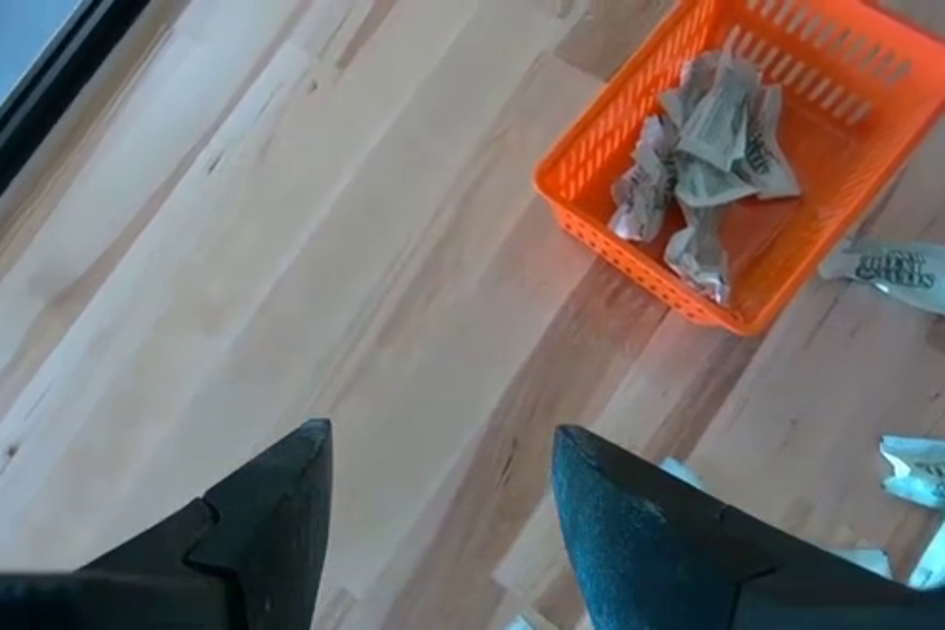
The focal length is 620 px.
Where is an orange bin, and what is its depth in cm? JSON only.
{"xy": [873, 77], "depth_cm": 28.0}
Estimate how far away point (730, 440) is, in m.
0.291
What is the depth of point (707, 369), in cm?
29.8
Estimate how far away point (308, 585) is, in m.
0.097
